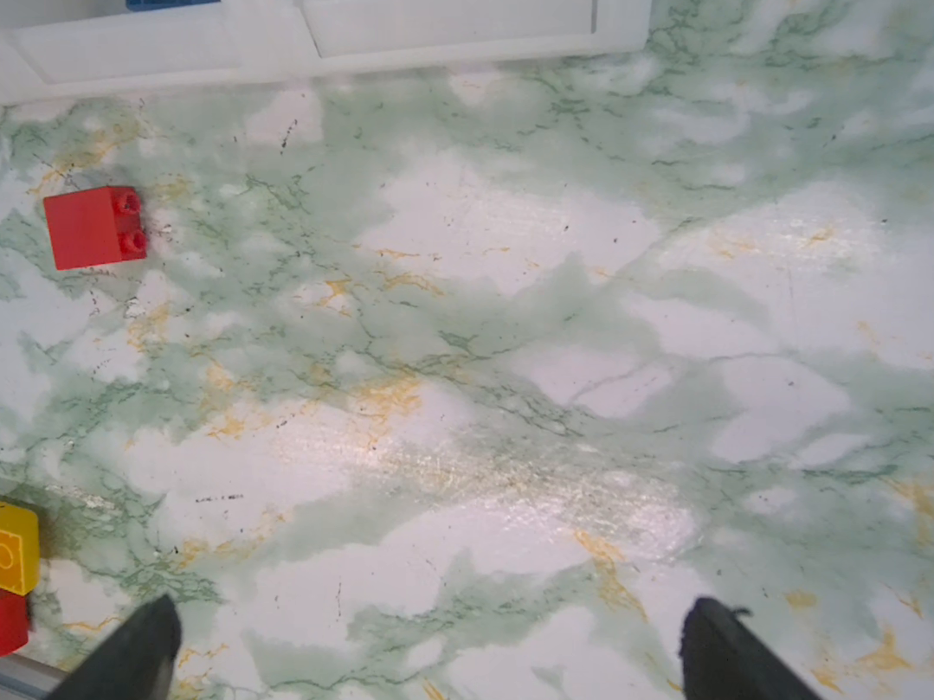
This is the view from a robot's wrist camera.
To protect a centred gripper from the red lego brick seen at [98, 234], on which side should a bumper pad go, left or right?
(A) right
(B) left
-> (B) left
Using clock directions with 12 straight ahead, is the red lego brick seen at [98, 234] nearer 3 o'clock or 9 o'clock for someone in front of the camera facing it?
(A) 3 o'clock
(B) 9 o'clock
-> (A) 3 o'clock
